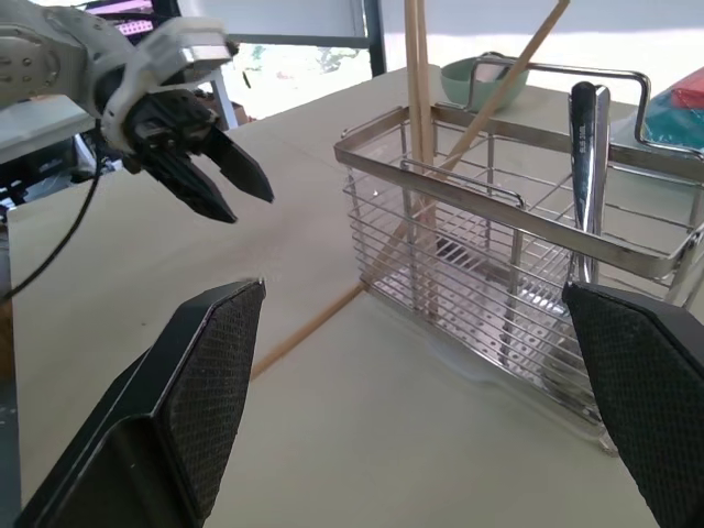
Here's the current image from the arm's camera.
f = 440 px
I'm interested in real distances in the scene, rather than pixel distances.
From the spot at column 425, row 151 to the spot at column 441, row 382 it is 16.3 centimetres.
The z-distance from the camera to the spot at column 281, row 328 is 35.9 centimetres.
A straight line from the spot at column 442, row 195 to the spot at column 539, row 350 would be 10.9 centimetres long.
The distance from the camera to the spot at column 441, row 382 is 29.6 centimetres.
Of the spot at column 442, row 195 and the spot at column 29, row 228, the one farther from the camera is the spot at column 29, row 228.
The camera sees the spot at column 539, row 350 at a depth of 25.2 centimetres.
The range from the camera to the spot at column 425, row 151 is 31.5 centimetres.
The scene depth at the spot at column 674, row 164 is 21.9 centimetres.
